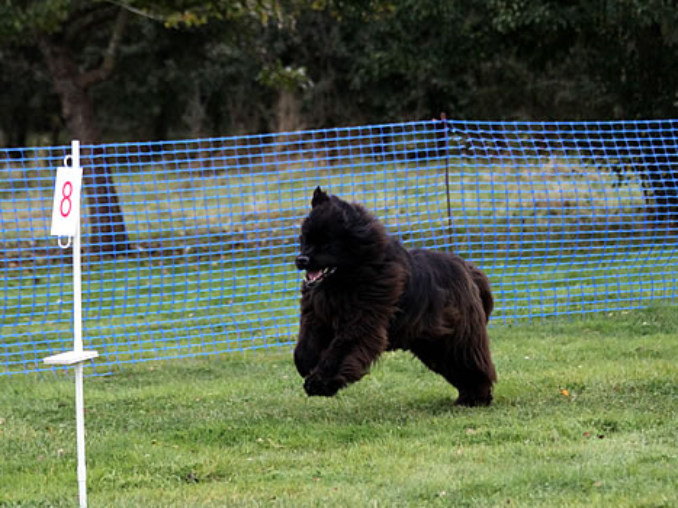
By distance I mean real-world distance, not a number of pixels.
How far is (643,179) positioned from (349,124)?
34.1m

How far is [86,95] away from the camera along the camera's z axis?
34.1 metres

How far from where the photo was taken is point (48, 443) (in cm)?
1320

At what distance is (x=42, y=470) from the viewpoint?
39.0 ft

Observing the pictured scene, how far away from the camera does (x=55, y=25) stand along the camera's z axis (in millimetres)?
28726

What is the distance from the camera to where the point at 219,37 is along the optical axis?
36.4 metres

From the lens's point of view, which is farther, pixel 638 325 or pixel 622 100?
pixel 622 100

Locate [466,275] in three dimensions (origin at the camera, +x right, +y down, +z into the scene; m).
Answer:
(0.86, 0.14, 14.63)

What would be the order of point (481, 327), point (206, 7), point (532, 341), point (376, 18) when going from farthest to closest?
point (376, 18) > point (206, 7) > point (532, 341) > point (481, 327)

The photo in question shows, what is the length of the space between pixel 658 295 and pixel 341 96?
39.9 metres

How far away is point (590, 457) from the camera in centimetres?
1138

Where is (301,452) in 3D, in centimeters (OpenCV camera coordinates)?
(-22, 114, 1244)

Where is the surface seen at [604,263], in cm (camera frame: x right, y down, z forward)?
(298, 11, 2426)

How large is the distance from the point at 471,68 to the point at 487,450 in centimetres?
2482

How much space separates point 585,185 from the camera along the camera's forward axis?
29992 millimetres

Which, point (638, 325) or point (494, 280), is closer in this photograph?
point (638, 325)

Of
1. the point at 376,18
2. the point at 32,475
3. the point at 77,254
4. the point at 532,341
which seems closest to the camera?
the point at 77,254

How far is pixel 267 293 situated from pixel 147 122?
46530mm

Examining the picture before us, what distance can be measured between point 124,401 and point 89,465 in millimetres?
3477

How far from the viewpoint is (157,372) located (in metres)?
17.9

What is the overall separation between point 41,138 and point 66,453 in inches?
2369

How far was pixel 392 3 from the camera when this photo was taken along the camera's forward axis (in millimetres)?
32741

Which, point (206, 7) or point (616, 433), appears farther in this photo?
point (206, 7)
